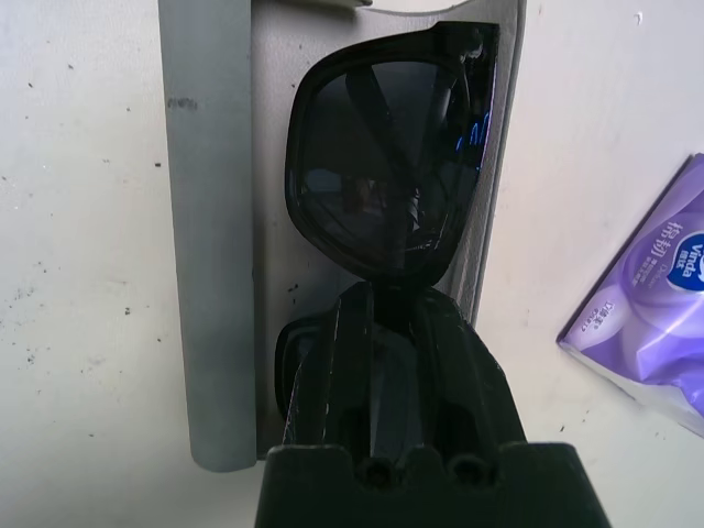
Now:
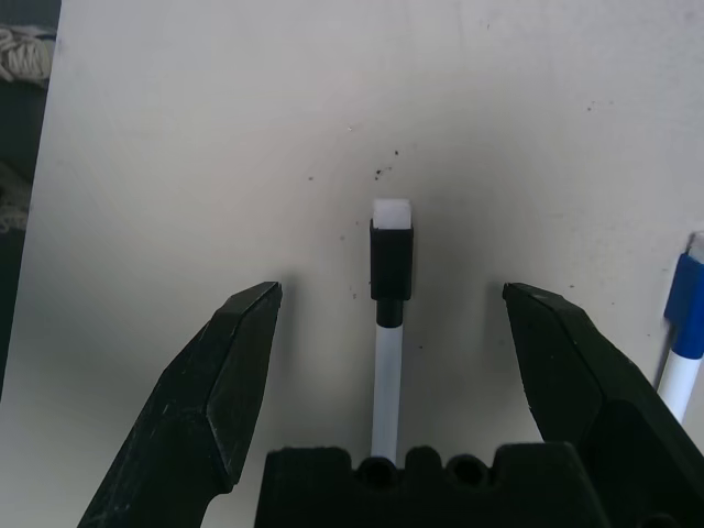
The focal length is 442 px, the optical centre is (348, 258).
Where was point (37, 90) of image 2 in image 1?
out of view
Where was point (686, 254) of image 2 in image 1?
out of view
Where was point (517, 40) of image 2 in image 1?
out of view
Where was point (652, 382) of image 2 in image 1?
out of view
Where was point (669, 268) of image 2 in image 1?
out of view
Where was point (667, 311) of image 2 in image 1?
out of view
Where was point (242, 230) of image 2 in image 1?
out of view
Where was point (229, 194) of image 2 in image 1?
out of view
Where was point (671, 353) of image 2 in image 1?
out of view
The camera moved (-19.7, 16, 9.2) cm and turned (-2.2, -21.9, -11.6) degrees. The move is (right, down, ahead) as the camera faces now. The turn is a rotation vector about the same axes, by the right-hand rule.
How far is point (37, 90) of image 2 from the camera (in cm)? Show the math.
Match in image 1: out of view, so can't triangulate
Depth by eye ≈ 13.2 cm
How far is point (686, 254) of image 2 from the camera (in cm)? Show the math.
Match in image 1: out of view, so can't triangulate
Depth by eye ≈ 14.5 cm
